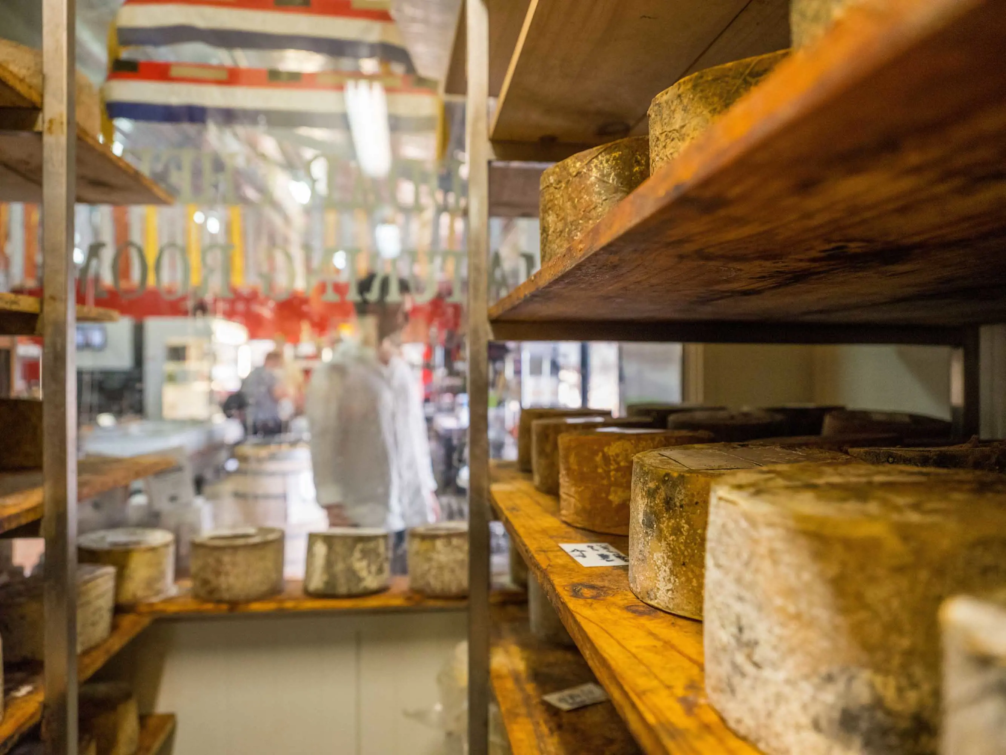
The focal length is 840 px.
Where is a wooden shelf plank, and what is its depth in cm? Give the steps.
Location: (311, 604)
Endpoints: (136, 607), (522, 598)
Apparent span = √((522 − 136)² + (607 − 598)²) = 386 px
Actual span ≈ 128.9 cm
Depth = focal length × actual span ÷ apparent span = 840 × 128.9 ÷ 386 = 280.5 cm
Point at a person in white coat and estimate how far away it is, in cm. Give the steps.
Location: (371, 429)
Endpoints: (363, 280), (397, 572)
Apparent span = √((397 − 363)² + (572 − 280)²) = 294 px
Actual span ≈ 122.9 cm
Depth = focal length × actual span ÷ apparent span = 840 × 122.9 ÷ 294 = 351.1 cm
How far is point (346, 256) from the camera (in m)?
3.31
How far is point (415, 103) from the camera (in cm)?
330.7
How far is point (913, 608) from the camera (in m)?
1.07
